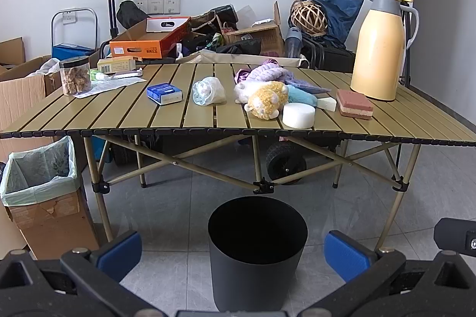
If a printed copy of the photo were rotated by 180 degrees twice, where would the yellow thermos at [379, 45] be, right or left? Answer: right
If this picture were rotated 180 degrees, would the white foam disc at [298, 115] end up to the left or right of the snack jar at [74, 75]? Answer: left
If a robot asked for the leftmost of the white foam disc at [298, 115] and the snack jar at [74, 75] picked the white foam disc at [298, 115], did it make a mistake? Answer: yes
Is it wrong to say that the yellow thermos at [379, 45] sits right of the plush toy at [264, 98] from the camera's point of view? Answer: no
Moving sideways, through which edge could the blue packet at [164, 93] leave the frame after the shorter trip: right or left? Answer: left
